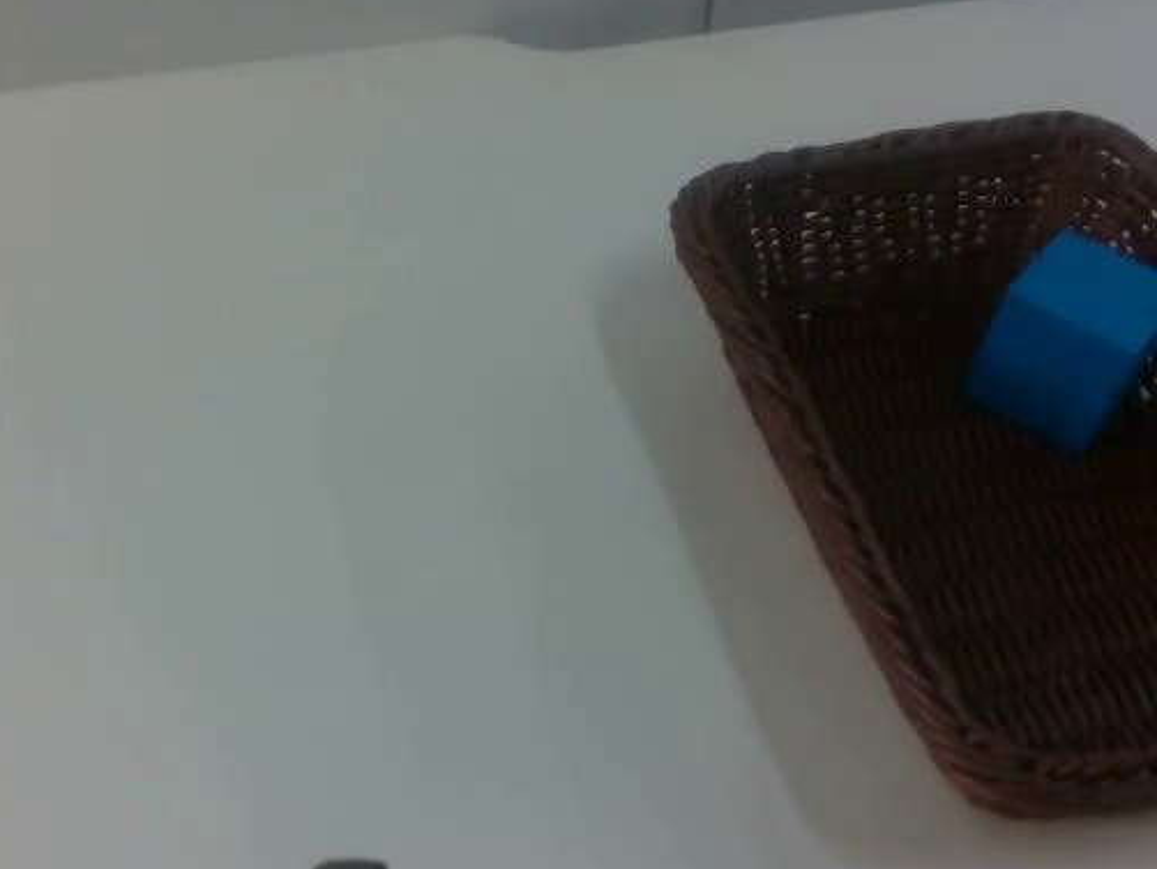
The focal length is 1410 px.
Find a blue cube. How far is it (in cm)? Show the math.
Location: (1061, 339)
Endpoints: (1026, 427), (1118, 249)
Size in the image = sqrt((1118 - 1026)**2 + (427 - 249)**2) = 200 px
Physical size ~ 7.0 cm
Distance = focal length * physical size / size in the image = 1410 * 7.0 / 200 = 49.4 cm
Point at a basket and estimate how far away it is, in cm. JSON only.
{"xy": [814, 494], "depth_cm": 45.4}
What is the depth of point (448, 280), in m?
0.617
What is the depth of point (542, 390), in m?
0.571
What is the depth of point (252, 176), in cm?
66.9
